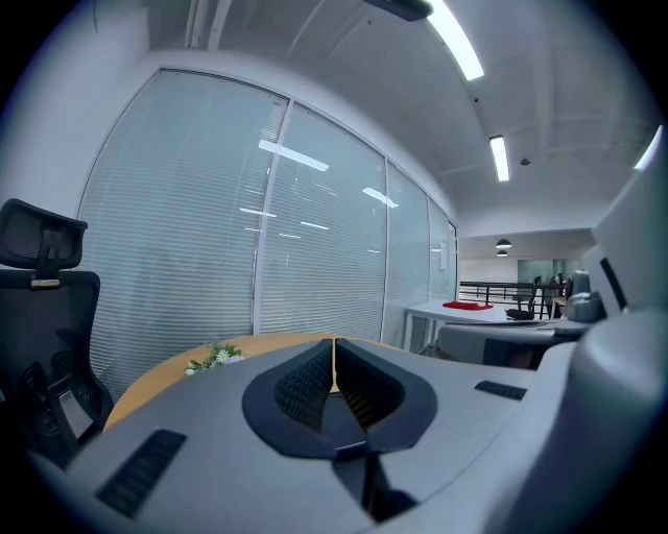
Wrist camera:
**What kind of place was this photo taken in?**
It looks like an office with glass partitions.

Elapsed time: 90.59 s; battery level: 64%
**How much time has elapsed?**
90.59 s

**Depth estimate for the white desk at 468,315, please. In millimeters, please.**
Somewhere near 1118 millimeters.

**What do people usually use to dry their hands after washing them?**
A towel

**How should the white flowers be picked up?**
Grip them gently so the petals and leaves aren't crushed.

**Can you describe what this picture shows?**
A fisheye view from a robot's wrist shows a dark gripper over a grey surface, with a small bunch of flowers on a wooden table, a black mesh chair and glass partitions with blinds behind.

